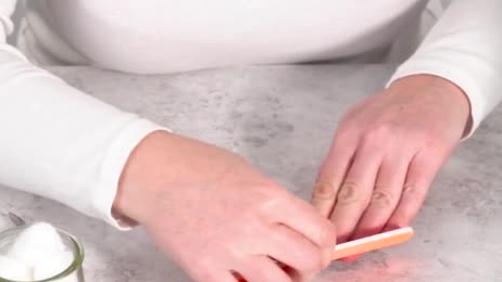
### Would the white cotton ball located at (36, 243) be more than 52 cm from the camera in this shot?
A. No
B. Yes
B

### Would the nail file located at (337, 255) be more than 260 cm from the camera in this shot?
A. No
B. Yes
A

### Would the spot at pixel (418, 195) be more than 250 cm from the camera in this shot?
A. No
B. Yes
A

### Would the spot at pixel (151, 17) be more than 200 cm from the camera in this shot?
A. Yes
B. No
B

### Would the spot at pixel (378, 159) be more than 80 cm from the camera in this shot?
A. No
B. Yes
B

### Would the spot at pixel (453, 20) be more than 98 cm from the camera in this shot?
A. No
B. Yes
B

